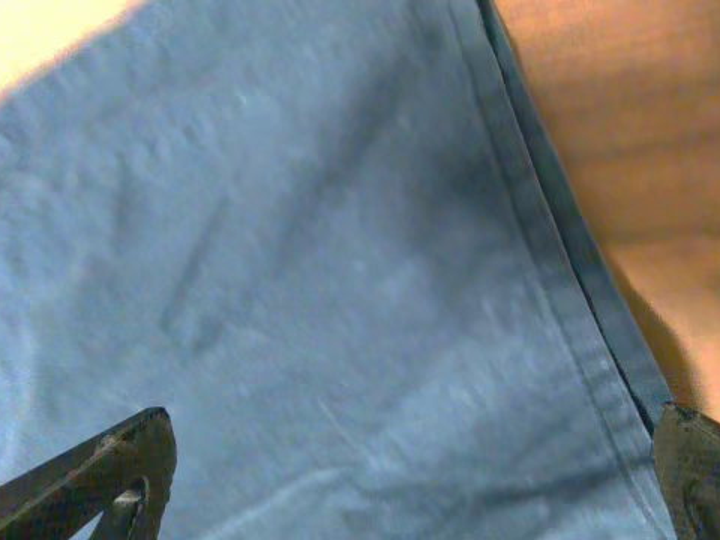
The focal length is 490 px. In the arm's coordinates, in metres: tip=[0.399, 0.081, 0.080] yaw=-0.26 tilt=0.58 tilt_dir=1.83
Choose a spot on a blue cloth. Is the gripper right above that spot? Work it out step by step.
Blue cloth: at (261, 239)
Going straight down, the gripper lands at: (482, 379)
Gap right in the picture ≈ -0.094 m
Gap up in the picture ≈ 0.054 m
Picture right, in the arm's axes = (cos(yaw), sin(yaw)) = (cos(-0.26), sin(-0.26)) = (0.966, -0.257)
Picture up, in the arm's axes = (-sin(yaw), cos(yaw)) = (0.257, 0.966)
Move = gap right × picture right + gap up × picture up = -0.094 × (0.966, -0.257) + 0.054 × (0.257, 0.966) = (-0.077, 0.076) m
Goal = tip + move = (0.399, 0.081) + (-0.077, 0.076) = (0.322, 0.157) m
Distance to move = √((-0.077)² + 0.076²) = 0.108 m
Lined up (within 0.02 m)? 0.108 ≥ 0.02, so no
